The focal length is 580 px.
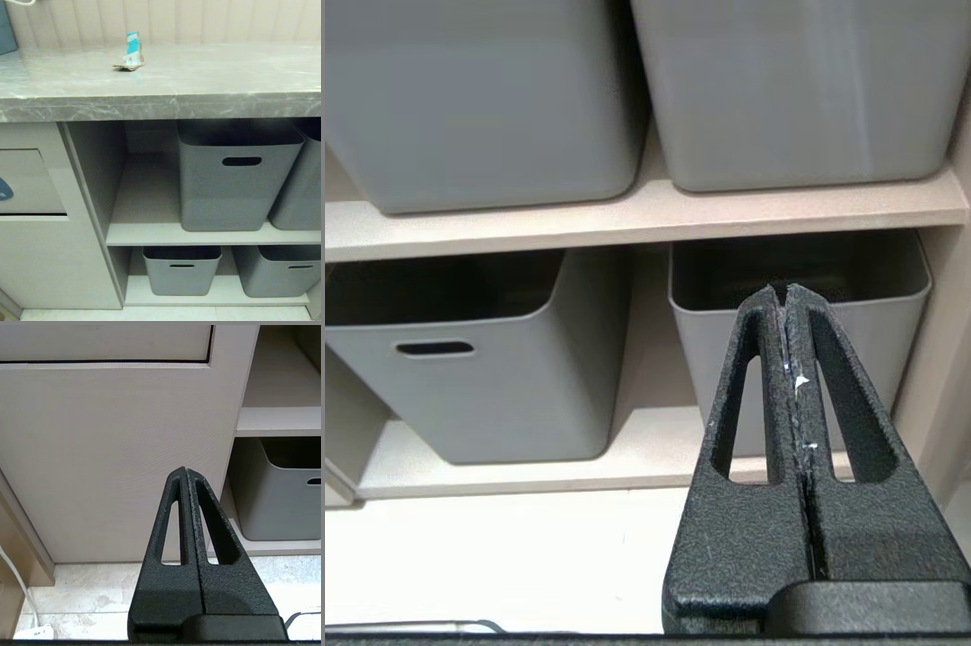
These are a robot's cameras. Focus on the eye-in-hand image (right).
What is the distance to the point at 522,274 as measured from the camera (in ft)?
3.034

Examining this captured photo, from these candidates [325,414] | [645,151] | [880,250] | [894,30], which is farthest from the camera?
[325,414]

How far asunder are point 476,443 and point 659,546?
0.270m

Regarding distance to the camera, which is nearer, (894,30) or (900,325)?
(894,30)

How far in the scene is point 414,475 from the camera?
2.743ft

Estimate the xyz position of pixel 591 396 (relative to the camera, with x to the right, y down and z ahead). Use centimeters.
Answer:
(-6.8, 9.0, 72.0)

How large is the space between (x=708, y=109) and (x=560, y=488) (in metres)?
0.578

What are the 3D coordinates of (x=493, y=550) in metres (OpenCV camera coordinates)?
(-0.200, 0.298, 0.784)

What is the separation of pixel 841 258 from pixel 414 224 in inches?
21.63

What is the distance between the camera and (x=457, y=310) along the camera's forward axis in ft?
2.818

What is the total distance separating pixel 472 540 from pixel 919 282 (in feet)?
2.131

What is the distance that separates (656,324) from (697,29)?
600 millimetres

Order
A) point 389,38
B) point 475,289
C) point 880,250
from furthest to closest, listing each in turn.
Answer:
point 475,289, point 880,250, point 389,38

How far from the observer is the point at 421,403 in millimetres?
705

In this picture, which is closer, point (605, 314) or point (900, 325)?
point (900, 325)

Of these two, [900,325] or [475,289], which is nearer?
[900,325]

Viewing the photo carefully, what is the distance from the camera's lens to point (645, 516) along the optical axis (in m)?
0.774

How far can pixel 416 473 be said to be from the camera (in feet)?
2.748

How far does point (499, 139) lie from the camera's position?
455 mm

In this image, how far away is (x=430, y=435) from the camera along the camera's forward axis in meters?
0.768

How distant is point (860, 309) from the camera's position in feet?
1.712

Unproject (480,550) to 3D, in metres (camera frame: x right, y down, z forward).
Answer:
(-0.216, 0.298, 0.788)

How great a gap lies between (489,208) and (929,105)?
361mm
